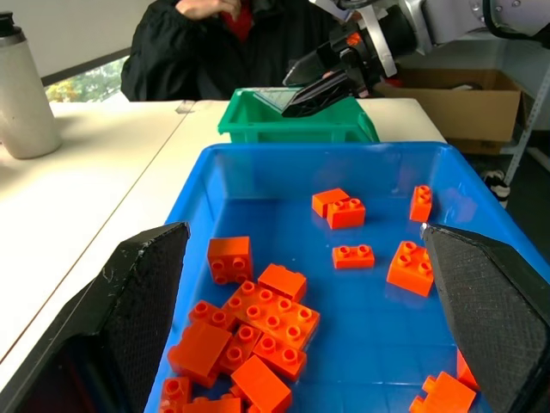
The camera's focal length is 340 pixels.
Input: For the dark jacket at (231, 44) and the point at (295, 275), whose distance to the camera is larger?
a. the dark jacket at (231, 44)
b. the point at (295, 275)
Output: a. the dark jacket at (231, 44)
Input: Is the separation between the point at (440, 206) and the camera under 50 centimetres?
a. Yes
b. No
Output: a. Yes
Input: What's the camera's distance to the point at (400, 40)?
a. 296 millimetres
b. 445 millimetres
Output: a. 296 millimetres
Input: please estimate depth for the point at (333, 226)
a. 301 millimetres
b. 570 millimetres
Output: a. 301 millimetres
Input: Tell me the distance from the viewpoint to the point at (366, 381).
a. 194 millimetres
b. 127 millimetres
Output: a. 194 millimetres
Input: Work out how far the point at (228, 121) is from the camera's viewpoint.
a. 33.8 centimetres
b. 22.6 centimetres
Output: a. 33.8 centimetres
